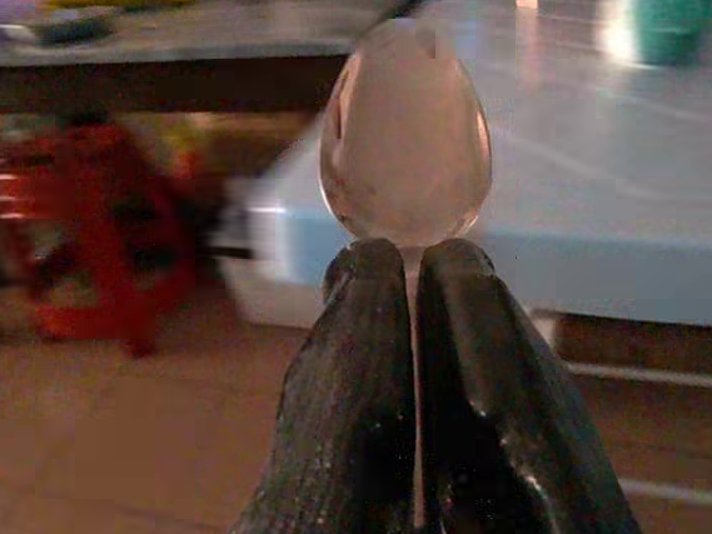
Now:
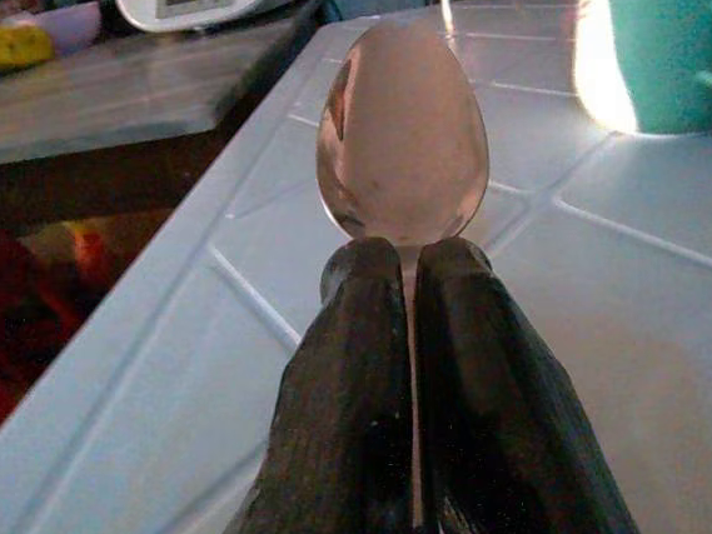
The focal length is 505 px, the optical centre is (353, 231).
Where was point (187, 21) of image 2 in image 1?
out of view
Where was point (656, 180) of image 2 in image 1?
[629, 79]
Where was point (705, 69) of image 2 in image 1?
[669, 29]
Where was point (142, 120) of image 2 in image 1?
[305, 41]
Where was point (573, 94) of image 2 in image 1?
[602, 47]
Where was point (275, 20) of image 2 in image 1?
out of view
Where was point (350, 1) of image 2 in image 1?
out of view
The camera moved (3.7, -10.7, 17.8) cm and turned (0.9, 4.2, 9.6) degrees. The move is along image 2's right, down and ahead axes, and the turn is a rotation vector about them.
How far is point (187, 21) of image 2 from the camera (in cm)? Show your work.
Same point in image 1: out of view, so can't triangulate
Depth by eye ~ 74.3 cm
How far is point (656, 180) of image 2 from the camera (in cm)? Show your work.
Same point in image 1: (629, 79)
Lens distortion: small
Corrected for the turn = (629, 79) rotated by (-0.9, -4.2, -9.6) degrees = (555, 54)
Disparity in y = 54 - 180 = -126 px
Pixels from centre = 54 - 231 = -177 px
Depth = (focal length * move down - pixels from centre * move ahead) / disparity = (505 * (-10.7) - (-177) * 17.8) / (-126) = (-5403.5 - (-3150.6)) / (-126) = -2252.9 / (-126) = 17.9 cm
